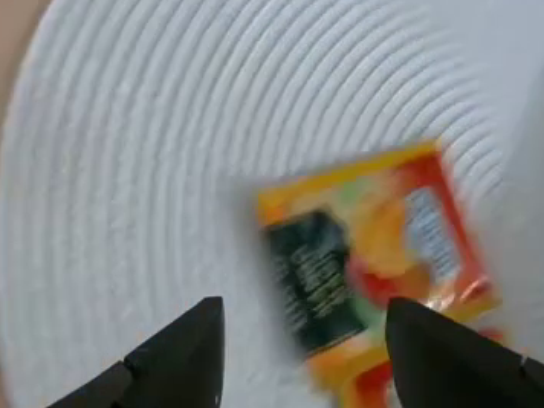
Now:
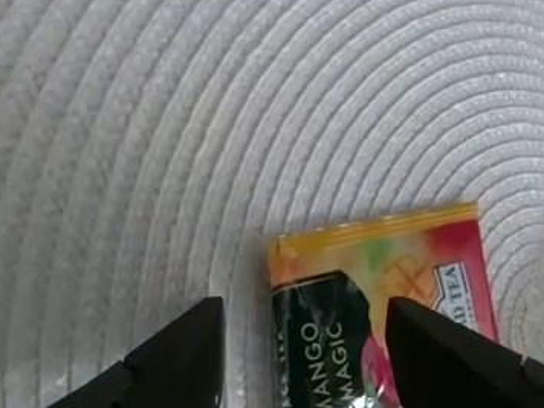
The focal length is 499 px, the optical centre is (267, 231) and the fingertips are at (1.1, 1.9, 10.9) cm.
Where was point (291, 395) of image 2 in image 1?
[291, 303]
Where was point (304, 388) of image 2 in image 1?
[300, 298]
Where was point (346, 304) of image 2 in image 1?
[328, 232]
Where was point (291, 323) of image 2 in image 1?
[283, 251]
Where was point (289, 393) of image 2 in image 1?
[289, 303]
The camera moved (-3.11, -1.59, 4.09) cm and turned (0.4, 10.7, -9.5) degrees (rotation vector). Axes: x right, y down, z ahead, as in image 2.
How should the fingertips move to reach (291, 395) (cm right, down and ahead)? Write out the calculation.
Same point in image 1: (291, 303)
Lens distortion: small
Corrected for the turn = (291, 303) rotated by (-0.4, -10.7, 9.5) degrees = (185, 303)
Shift in x = 185 - 291 = -106 px
Pixels from centre = 185 - 267 = -82 px
Depth = (focal length × move right - pixels from centre × move ahead) / shift = (499 × (-3.11) - (-82) × 4.09) / (-106) = (-1551.89 - (-335.38)) / (-106) = -1216.51 / (-106) = 11.5 cm
Right of the camera = (x - centre x) × depth / focal length = (291 - 267) × 11.5 / 499 = 0.6 cm
Down from the camera = (y - centre y) × depth / focal length = (395 - 231) × 11.5 / 499 = 3.8 cm
Offset = (right, down, depth) - fingertips = (0.6, 3.8, 11.5) - (1.1, 1.9, 10.9) = (-0.5, 1.9, 0.6) cm
If I closed now, would that point be between the fingertips? no
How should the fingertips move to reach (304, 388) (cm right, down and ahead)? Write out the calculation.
Same point in image 1: (300, 298)
Lens distortion: small
Corrected for the turn = (300, 298) rotated by (-0.4, -10.7, 9.5) degrees = (195, 299)
Shift in x = 195 - 304 = -109 px
Pixels from centre = 195 - 267 = -72 px
Depth = (focal length × move right - pixels from centre × move ahead) / shift = (499 × (-3.11) - (-72) × 4.09) / (-109) = (-1551.89 - (-294.48)) / (-109) = -1257.41 / (-109) = 11.5 cm
Right of the camera = (x - centre x) × depth / focal length = (304 - 267) × 11.5 / 499 = 0.9 cm
Down from the camera = (y - centre y) × depth / focal length = (388 - 231) × 11.5 / 499 = 3.6 cm
Offset = (right, down, depth) - fingertips = (0.9, 3.6, 11.5) - (1.1, 1.9, 10.9) = (-0.2, 1.7, 0.6) cm
If I closed now, would that point be between the fingertips? no
